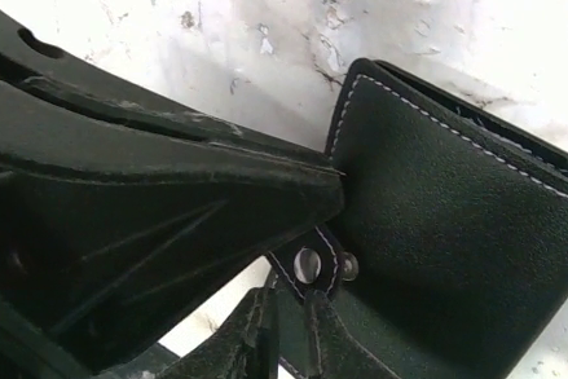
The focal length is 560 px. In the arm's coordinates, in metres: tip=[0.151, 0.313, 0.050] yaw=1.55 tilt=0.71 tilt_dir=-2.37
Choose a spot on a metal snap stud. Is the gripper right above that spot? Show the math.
Metal snap stud: at (308, 263)
Spot straight below the gripper: (356, 250)
Error right in the picture ≈ -0.006 m
Error up in the picture ≈ 0.002 m
Picture right, in the arm's axes = (cos(yaw), sin(yaw)) = (cos(1.55), sin(1.55)) = (0.021, 1.000)
Picture up, in the arm's axes = (-sin(yaw), cos(yaw)) = (-1.000, 0.021)
Move = error right · picture right + error up · picture up = -0.006 · (0.021, 1.000) + 0.002 · (-1.000, 0.021) = (-0.002, -0.006) m
Target = tip + move = (0.151, 0.313) + (-0.002, -0.006) = (0.149, 0.307) m
Distance to move = √((-0.002)² + (-0.006)²) = 0.006 m
Lined up (within 0.02 m)? 0.006 < 0.02, so yes
